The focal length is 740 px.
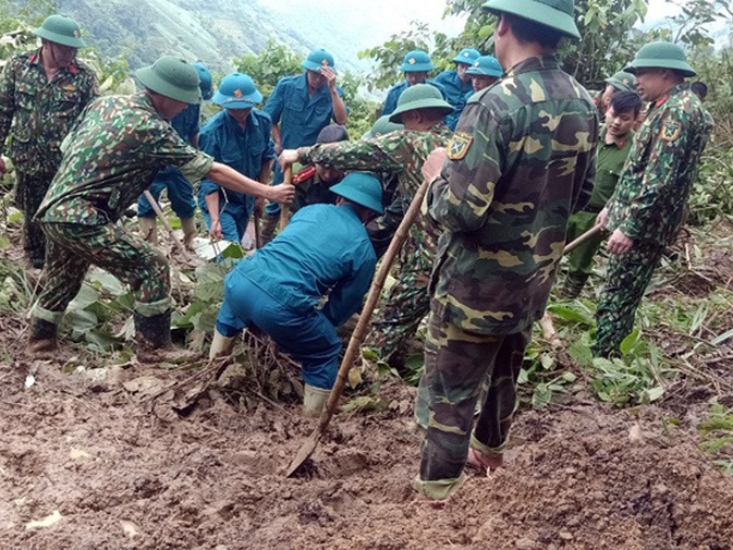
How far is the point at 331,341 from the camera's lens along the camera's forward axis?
3817 millimetres

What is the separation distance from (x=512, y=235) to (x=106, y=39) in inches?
726

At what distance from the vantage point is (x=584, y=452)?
3.06 metres

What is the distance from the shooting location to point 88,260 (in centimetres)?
412

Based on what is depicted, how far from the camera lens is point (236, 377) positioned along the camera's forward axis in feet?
13.0

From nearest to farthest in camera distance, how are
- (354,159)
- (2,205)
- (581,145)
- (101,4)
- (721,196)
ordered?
(581,145)
(354,159)
(2,205)
(721,196)
(101,4)

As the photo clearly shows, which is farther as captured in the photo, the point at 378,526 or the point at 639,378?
the point at 639,378

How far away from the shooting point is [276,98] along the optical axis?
24.7 ft

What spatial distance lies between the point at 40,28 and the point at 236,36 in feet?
79.2

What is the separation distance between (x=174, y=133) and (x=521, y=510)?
8.59 feet

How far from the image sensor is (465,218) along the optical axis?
2.39 meters

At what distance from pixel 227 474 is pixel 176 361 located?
3.84ft

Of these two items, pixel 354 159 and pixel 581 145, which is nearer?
pixel 581 145

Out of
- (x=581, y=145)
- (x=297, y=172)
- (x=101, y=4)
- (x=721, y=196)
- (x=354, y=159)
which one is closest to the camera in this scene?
(x=581, y=145)

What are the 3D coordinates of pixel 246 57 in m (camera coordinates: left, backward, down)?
(2.02, -12.47, -3.67)

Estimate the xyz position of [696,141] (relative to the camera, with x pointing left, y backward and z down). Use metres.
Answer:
(-1.86, -4.17, -0.76)

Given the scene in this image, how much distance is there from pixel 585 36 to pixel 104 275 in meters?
6.94

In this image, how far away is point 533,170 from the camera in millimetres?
2450

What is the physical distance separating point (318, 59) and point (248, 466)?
4.92m

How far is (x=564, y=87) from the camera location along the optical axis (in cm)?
248

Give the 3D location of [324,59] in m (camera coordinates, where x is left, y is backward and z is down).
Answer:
(0.42, -7.33, -2.13)

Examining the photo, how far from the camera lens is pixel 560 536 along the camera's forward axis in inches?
99.1
